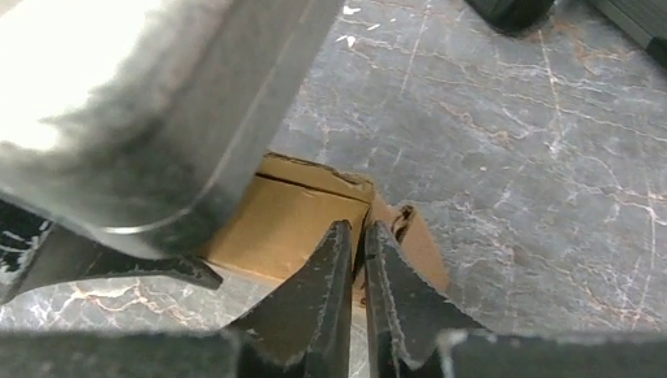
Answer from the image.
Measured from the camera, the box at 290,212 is 0.166 meters away.
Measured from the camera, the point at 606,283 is 0.266 meters away.
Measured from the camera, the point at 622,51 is 0.311 meters away.
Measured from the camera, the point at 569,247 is 0.277 meters away.
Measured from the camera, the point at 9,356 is 0.034 meters away.
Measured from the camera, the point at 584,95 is 0.306 meters away.
